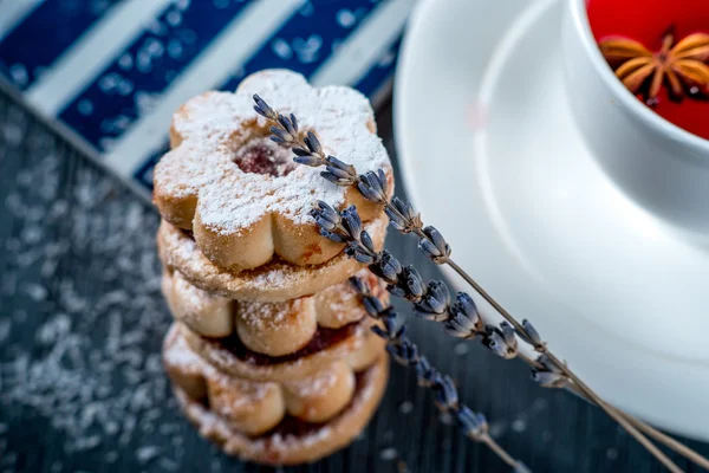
the stack of cookies width (real):
2.0 inches.
the lavender flower bud located at (x=463, y=318) camera depth:
10.9 inches.
width of the dried lavender sprig located at (x=427, y=292) in scene:
0.3 inches.
the flower-shaped cookie located at (x=262, y=172) span across:
2.0 inches.
the dried lavender sprig located at (x=427, y=292) z distance from camera:
10.9 inches.
